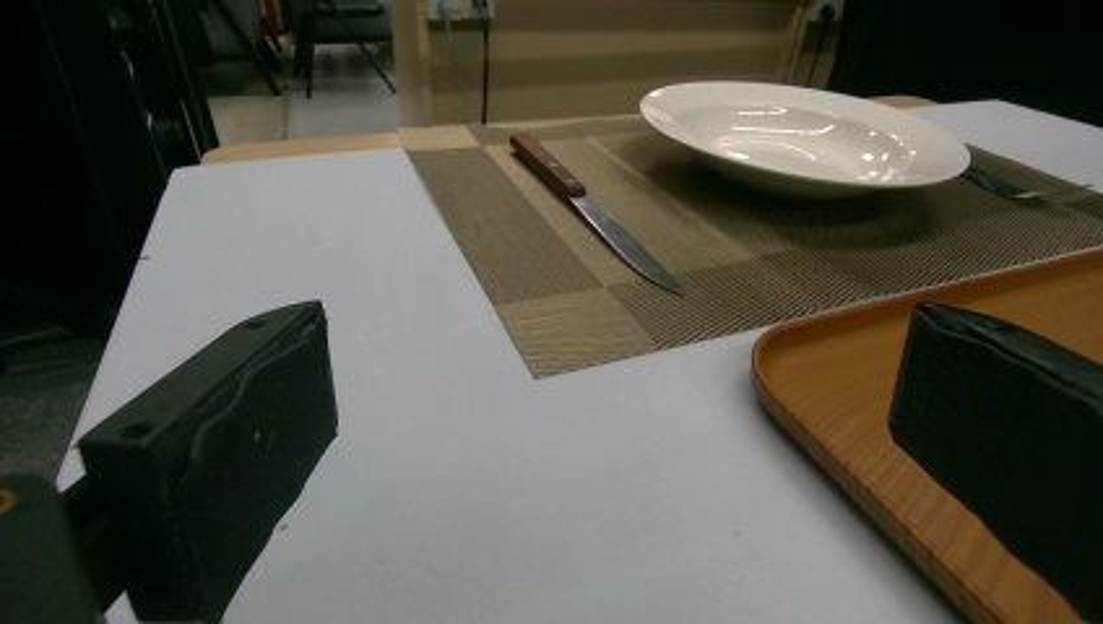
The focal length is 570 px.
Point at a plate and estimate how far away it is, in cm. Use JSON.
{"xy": [812, 144], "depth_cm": 43.4}
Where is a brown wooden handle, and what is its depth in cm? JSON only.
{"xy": [560, 180], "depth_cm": 35.5}
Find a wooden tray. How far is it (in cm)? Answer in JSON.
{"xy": [828, 354], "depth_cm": 23.1}
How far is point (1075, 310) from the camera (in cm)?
26.8
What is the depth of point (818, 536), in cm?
16.5
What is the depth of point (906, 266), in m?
0.30
